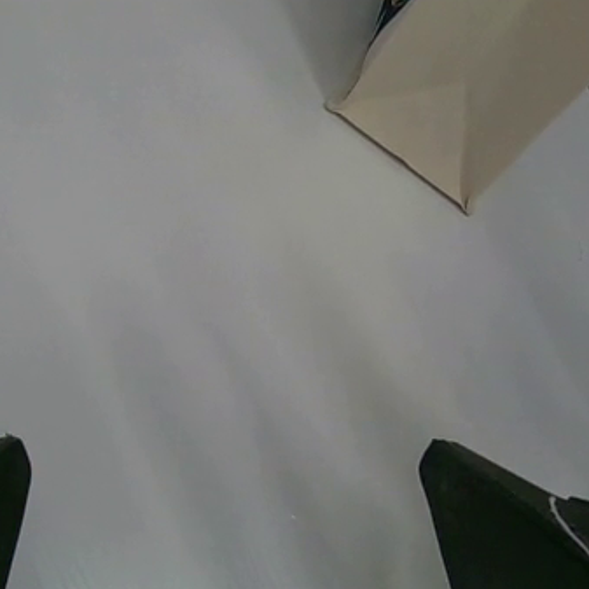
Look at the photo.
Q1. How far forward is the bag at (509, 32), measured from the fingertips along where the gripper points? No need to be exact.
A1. about 40 centimeters

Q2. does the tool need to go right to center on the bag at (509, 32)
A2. yep

